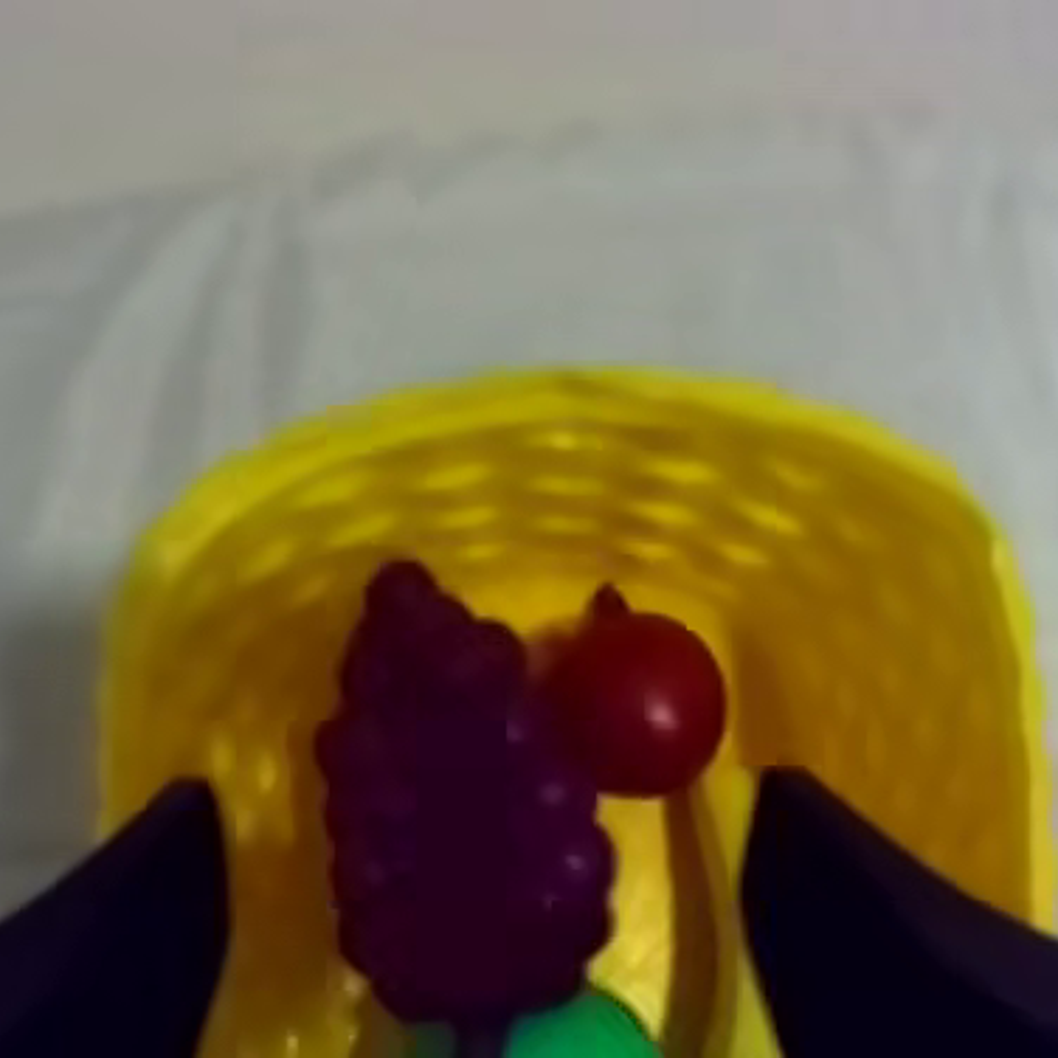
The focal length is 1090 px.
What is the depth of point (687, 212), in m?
0.37
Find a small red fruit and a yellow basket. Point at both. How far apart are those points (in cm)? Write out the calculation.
Small red fruit: at (642, 702), depth ≈ 28.1 cm
Yellow basket: at (870, 564), depth ≈ 25.8 cm
Difference across the image ≈ 6.5 cm
Depth difference = 28.1 - 25.8 = 2.3 cm
Straight-line distance = sqrt(difference across the image^2 + depth difference^2) = sqrt(6.5^2 + 2.3^2) = 6.9 cm
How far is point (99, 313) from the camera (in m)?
0.39
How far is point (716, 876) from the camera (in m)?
0.29
